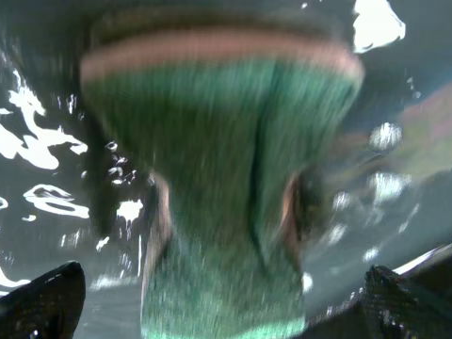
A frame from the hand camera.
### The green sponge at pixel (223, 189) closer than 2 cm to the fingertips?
No

